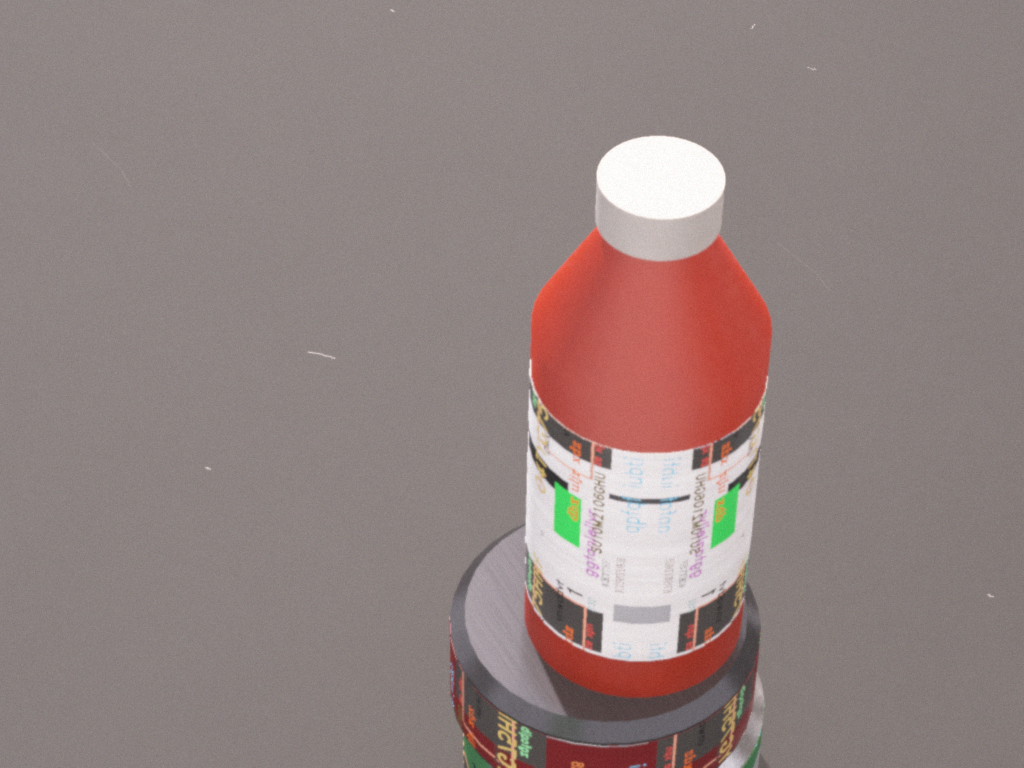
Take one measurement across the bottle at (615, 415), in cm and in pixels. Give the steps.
Physical size: about 5.8 cm
Edge pixels: (529, 413), (762, 420)
Size in the image = sqrt((762 - 529)^2 + (420 - 413)^2) = 233 px
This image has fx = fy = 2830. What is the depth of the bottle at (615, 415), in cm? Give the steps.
Depth = focal length * physical size / size in the image = 2830 * 5.8 / 233 = 70.4 cm
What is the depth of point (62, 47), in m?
1.062
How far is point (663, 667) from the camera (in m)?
0.742
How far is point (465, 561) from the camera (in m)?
0.878
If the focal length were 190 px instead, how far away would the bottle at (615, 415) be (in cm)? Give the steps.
Depth = focal length * physical size / size in the image = 190 * 5.8 / 233 = 4.7 cm
